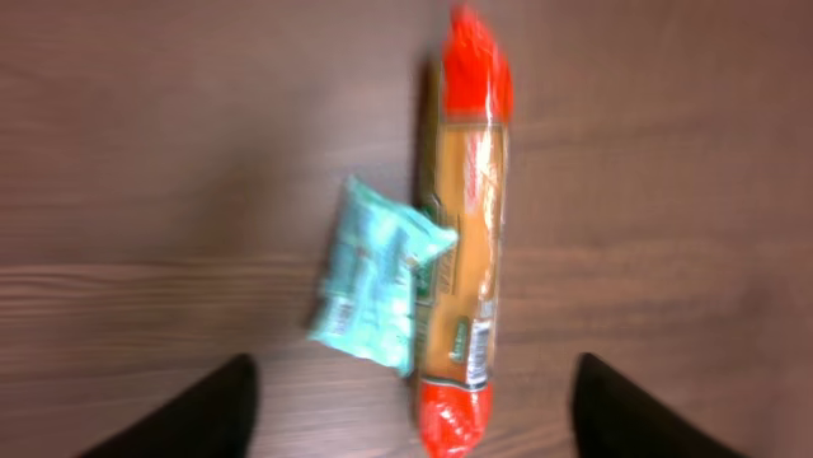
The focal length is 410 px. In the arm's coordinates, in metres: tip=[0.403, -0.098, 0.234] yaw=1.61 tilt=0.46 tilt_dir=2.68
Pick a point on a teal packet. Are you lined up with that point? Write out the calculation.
Teal packet: at (390, 241)
Where the gripper would land: (338, 257)
Gap right in the image ~ 0.037 m
Gap up in the image ~ 0.014 m
Image right, in the arm's axes = (cos(yaw), sin(yaw)) = (cos(1.61), sin(1.61)) = (-0.039, 0.999)
Image up, in the arm's axes = (-sin(yaw), cos(yaw)) = (-0.999, -0.039)
Move = gap right * image right + gap up * image up = 0.037 * (-0.039, 0.999) + 0.014 * (-0.999, -0.039) = (-0.015, 0.036) m
Target = tip + move = (0.403, -0.098) + (-0.015, 0.036) = (0.388, -0.062) m
Length of the move = sqrt((-0.015)**2 + 0.036**2) = 0.039 m
Lined up (within 0.02 m)? 0.039 >= 0.02, so no
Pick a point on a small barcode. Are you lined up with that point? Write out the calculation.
Small barcode: at (480, 330)
Where the gripper would land: (338, 257)
Gap right in the image ~ 0.099 m
Gap up in the image ~ -0.050 m
Image right, in the arm's axes = (cos(yaw), sin(yaw)) = (cos(1.61), sin(1.61)) = (-0.039, 0.999)
Image up, in the arm's axes = (-sin(yaw), cos(yaw)) = (-0.999, -0.039)
Move = gap right * image right + gap up * image up = 0.099 * (-0.039, 0.999) + (-0.050) * (-0.999, -0.039) = (0.046, 0.101) m
Target = tip + move = (0.403, -0.098) + (0.046, 0.101) = (0.449, 0.003) m
Length of the move = sqrt(0.046**2 + 0.101**2) = 0.111 m
Lined up (within 0.02 m)? 0.111 >= 0.02, so no
